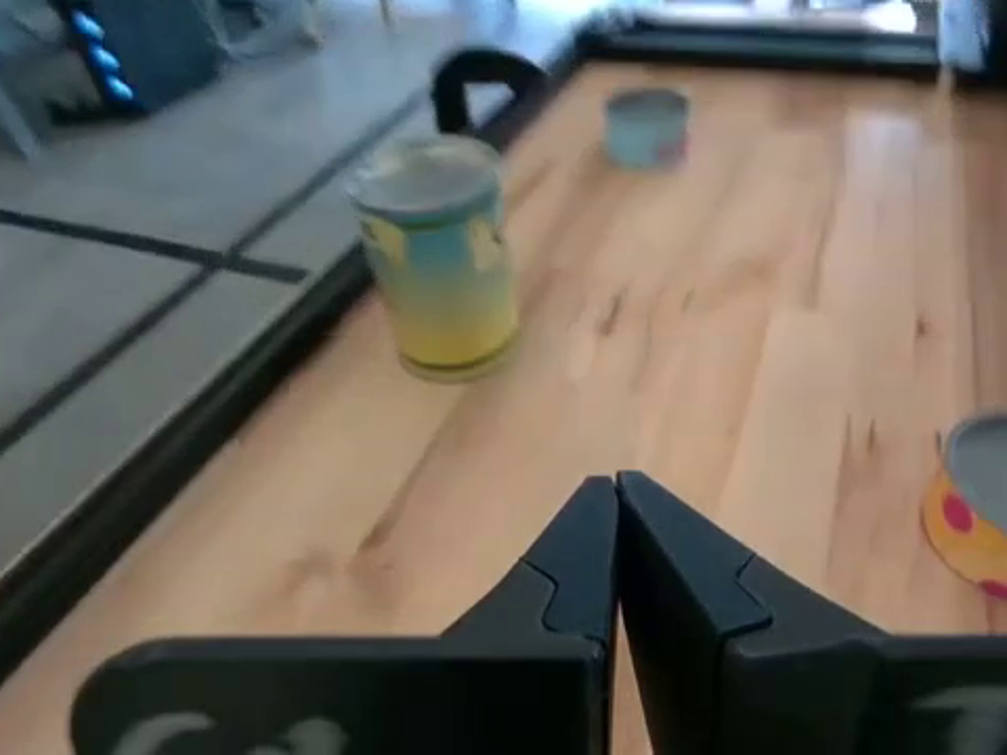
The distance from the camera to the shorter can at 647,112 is 48.8 cm.
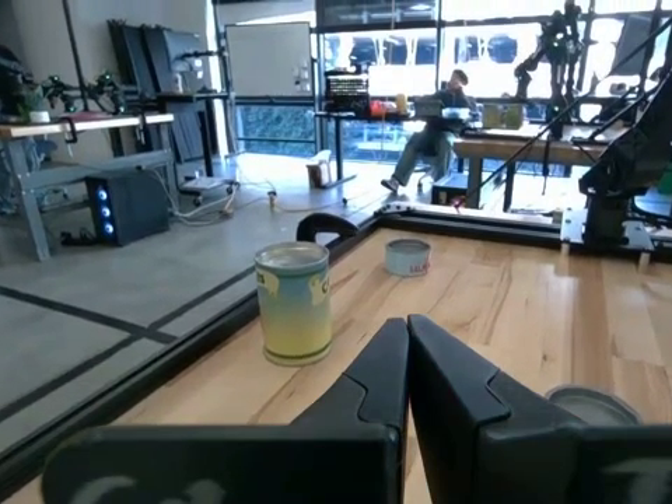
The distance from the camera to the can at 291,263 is 39.7 cm.
